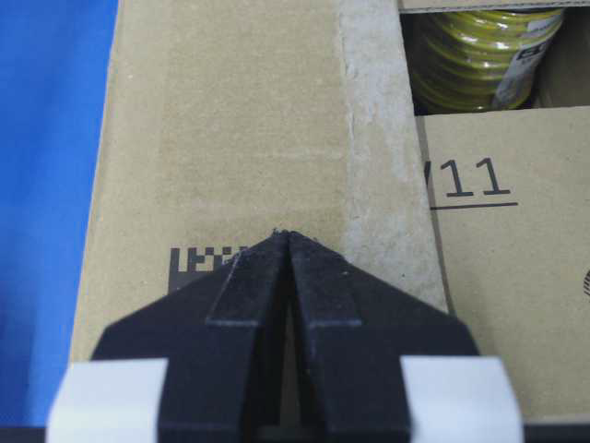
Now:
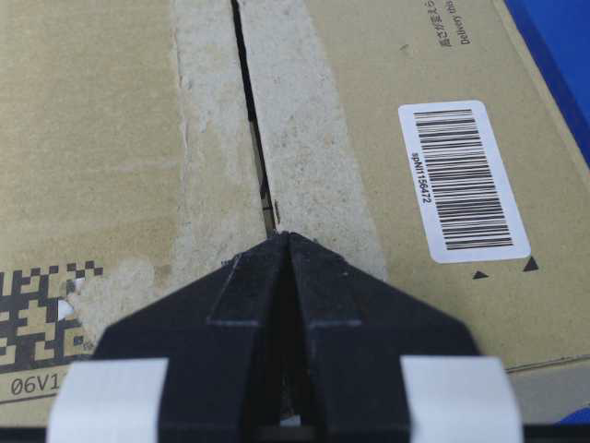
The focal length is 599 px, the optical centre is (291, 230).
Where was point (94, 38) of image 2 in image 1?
[259, 17]
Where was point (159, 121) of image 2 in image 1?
[325, 109]
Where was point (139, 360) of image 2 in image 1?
on the gripper
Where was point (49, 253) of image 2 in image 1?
[222, 234]
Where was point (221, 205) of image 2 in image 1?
[388, 201]
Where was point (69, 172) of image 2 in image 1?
[238, 154]
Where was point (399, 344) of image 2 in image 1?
on the gripper
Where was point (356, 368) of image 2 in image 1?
on the gripper
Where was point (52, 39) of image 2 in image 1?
[217, 15]
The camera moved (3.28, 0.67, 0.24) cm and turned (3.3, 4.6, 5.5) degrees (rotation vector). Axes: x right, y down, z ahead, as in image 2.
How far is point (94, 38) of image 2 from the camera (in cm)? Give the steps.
Match in image 1: (259, 17)
Lens distortion: small
Corrected for the turn = (259, 17) rotated by (-3.3, -4.6, -5.5) degrees = (193, 60)
Disparity in x = 193 − 94 = 99 px
Pixels from centre = 193 − 291 = -98 px
Depth = (focal length × move right − pixels from centre × move ahead) ÷ disparity = (599 × 3.28 − (-98) × 0.24) ÷ 99 = (1964.72 − (-23.52)) ÷ 99 = 1988.24 ÷ 99 = 20.1 cm
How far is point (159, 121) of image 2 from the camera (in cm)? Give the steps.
Match in image 1: (325, 109)
Lens distortion: small
Corrected for the turn = (325, 109) rotated by (-3.3, -4.6, -5.5) degrees = (267, 144)
Disparity in x = 267 − 159 = 108 px
Pixels from centre = 267 − 291 = -24 px
Depth = (focal length × move right − pixels from centre × move ahead) ÷ disparity = (599 × 3.28 − (-24) × 0.24) ÷ 108 = (1964.72 − (-5.76)) ÷ 108 = 1970.48 ÷ 108 = 18.2 cm
